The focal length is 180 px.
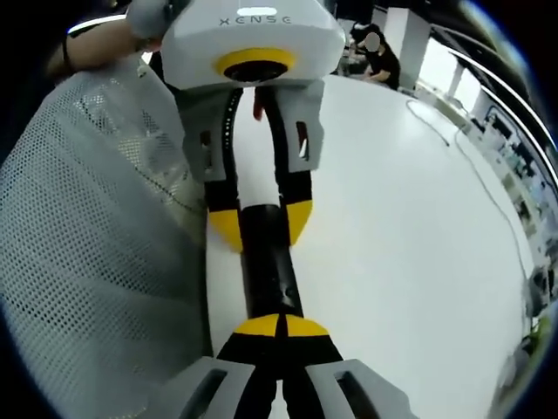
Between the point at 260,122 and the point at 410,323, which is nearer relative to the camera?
the point at 410,323

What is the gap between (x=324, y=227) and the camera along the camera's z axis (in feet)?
0.592

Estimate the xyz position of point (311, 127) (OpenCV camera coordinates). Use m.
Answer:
(0.021, -0.062, 0.105)

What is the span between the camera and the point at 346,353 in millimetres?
120

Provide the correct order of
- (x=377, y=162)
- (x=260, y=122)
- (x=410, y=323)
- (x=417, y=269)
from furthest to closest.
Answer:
(x=260, y=122) → (x=377, y=162) → (x=417, y=269) → (x=410, y=323)

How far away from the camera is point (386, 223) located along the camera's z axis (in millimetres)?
186

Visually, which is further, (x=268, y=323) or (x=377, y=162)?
(x=377, y=162)

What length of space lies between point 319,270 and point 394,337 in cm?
10.3

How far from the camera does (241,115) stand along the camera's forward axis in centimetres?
29.4

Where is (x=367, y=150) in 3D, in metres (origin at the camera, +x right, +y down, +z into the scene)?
(0.141, -0.120, 0.256)

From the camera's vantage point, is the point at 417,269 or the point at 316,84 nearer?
the point at 316,84

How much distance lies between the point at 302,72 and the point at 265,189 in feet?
0.466

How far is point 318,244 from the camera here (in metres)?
0.171

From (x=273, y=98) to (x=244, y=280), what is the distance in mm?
140

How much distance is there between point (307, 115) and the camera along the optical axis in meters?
0.101

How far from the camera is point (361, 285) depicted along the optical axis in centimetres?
15.1

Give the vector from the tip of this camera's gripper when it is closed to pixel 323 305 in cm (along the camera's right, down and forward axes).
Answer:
(2.5, 1.2, 1.5)

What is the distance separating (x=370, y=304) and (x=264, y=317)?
0.102 metres

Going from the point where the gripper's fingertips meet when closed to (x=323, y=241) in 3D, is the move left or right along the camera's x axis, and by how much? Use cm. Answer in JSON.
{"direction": "right", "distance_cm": 3.1}

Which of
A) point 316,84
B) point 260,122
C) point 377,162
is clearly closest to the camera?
point 316,84

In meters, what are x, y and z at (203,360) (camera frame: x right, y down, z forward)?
(-0.027, 0.048, 0.048)

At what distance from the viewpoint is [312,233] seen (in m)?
0.177

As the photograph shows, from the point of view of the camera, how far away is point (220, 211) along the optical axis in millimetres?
128

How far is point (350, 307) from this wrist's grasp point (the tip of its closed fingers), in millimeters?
55

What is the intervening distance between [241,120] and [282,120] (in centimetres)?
22.6

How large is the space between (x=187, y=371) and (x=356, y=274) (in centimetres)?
15.4

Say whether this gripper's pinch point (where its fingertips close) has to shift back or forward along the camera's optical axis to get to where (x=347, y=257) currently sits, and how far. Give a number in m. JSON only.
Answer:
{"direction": "forward", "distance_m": 0.038}
